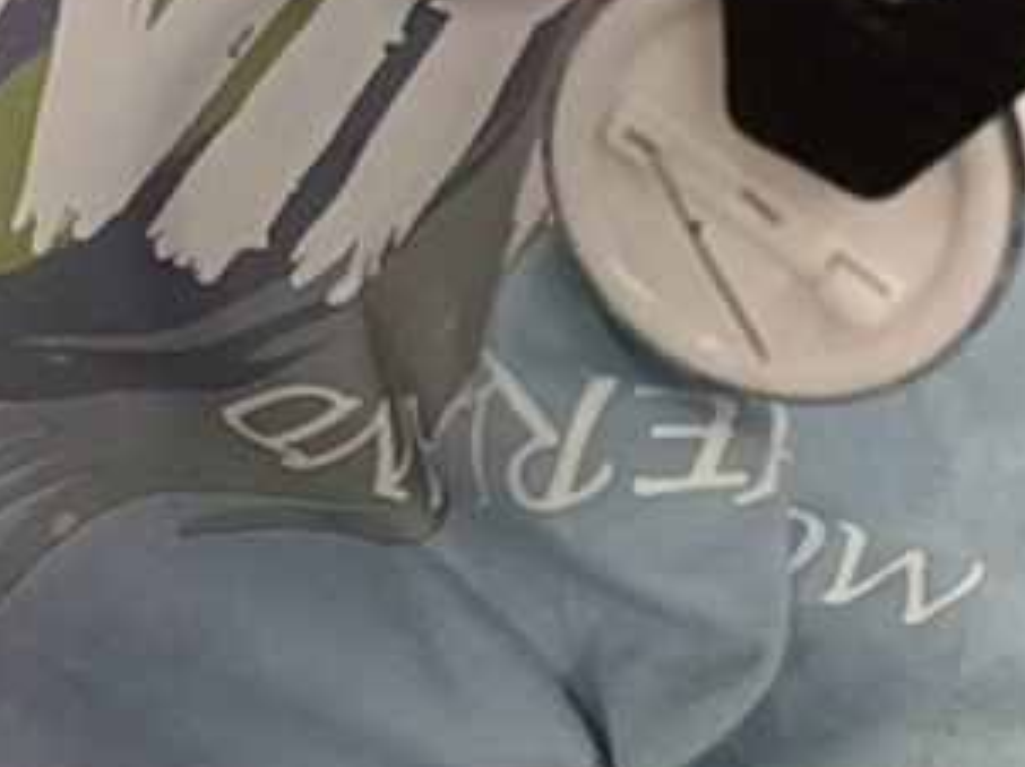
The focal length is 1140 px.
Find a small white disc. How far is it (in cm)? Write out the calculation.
Position in the image: (778, 286)
Edges: (560, 84), (982, 316)
Span in pixels = sqrt((982 - 560)^2 + (316 - 84)^2) = 482 px
Physical span ≈ 4.1 cm
Distance = focal length * physical span / span in pixels = 1140 * 4.1 / 482 = 9.7 cm
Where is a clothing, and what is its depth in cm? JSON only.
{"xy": [100, 517], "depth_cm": 14.6}
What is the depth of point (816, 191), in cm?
9.3
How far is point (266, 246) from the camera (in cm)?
16.9
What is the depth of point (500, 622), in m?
0.127
